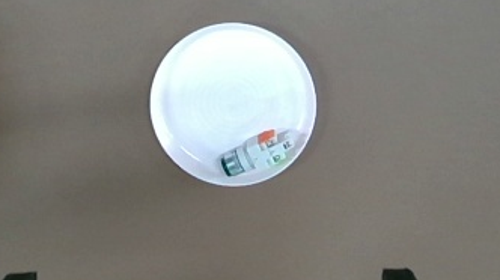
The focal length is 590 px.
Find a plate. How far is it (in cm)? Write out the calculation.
Pixel: (231, 83)
Endpoints: (151, 104), (315, 104)
Size in the image = 315 - 151 = 164 px
Real size ≈ 18.4 cm
Distance = focal length · real size / size in the image = 590 · 18.4 / 164 = 66.2 cm
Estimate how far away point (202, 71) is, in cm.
65.8
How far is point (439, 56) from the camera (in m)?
0.65
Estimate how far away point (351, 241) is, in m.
0.68
